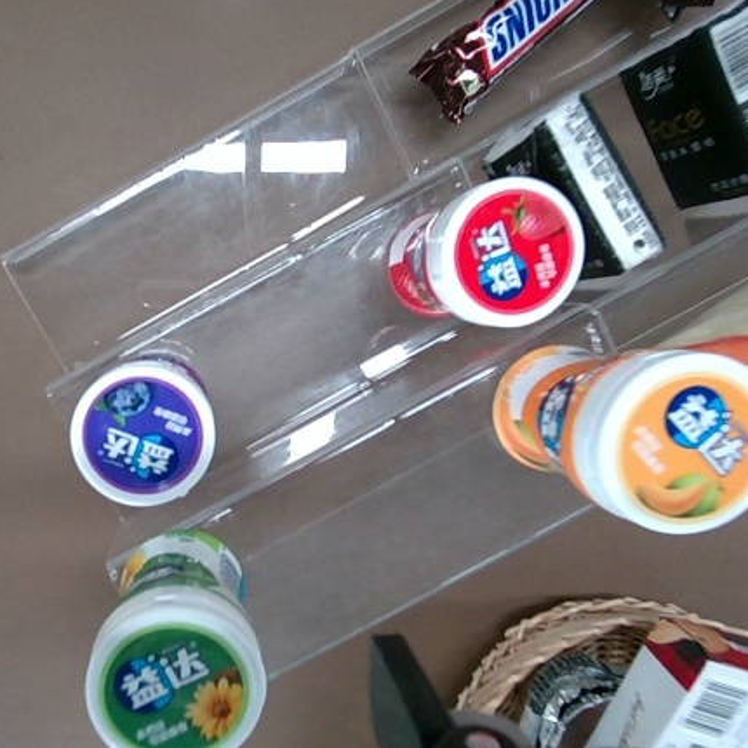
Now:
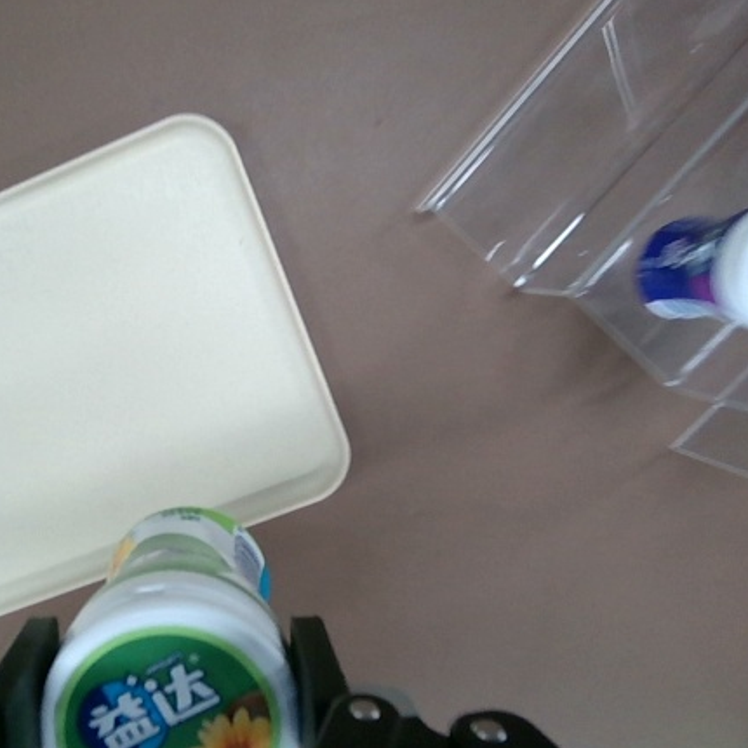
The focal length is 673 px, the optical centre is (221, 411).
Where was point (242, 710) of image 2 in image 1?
moved
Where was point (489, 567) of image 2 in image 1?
out of view
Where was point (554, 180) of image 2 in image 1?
[152, 280]
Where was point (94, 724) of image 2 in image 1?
moved
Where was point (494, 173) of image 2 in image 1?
[97, 252]
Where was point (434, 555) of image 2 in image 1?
out of view
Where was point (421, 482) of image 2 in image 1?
out of view
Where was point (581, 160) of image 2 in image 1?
[183, 272]
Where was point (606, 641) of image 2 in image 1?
out of view
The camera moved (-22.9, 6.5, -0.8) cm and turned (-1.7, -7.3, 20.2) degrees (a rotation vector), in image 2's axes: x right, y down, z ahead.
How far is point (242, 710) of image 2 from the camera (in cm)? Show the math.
Same point in image 1: it moved, so can't triangulate
Estimated depth ~ 13.2 cm
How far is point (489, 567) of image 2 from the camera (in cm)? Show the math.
Same point in image 1: out of view, so can't triangulate
Estimated depth ~ 46.9 cm
